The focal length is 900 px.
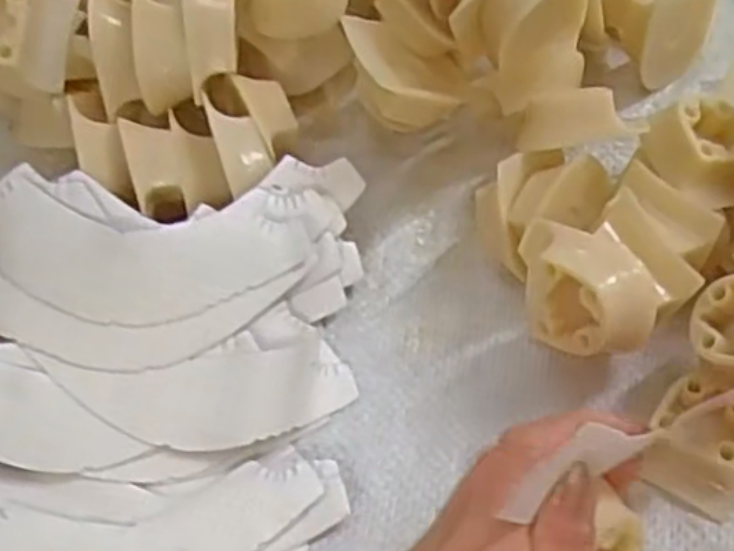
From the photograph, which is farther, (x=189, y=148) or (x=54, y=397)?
(x=189, y=148)

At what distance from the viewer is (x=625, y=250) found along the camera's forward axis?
0.283m

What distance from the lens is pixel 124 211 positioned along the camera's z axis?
1.034ft

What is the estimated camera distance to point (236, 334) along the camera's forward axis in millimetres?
311

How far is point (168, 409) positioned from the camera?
0.307m

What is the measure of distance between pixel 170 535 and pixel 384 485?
2.76 inches

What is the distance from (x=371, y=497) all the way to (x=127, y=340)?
0.096 metres

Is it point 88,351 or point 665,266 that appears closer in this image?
point 665,266

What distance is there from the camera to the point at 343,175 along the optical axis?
33.3cm

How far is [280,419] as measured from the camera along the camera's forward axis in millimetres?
307

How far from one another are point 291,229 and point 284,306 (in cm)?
2.7

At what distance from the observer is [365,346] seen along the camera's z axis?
0.327 metres

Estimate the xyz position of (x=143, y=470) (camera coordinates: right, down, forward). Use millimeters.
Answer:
(-73, 65, 308)

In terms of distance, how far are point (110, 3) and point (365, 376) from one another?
161mm

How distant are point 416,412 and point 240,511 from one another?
0.067 meters

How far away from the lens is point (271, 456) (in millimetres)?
309

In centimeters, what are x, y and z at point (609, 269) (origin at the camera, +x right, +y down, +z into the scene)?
(7.6, -0.2, 27.7)

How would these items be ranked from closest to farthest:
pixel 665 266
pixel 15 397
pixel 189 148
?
pixel 665 266 < pixel 15 397 < pixel 189 148

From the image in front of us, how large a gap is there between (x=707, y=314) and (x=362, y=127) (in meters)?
0.170

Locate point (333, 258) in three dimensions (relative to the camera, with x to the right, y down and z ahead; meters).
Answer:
(-0.011, -0.006, 0.328)

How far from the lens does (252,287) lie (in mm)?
311

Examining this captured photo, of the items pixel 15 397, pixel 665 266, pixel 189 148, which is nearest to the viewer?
pixel 665 266
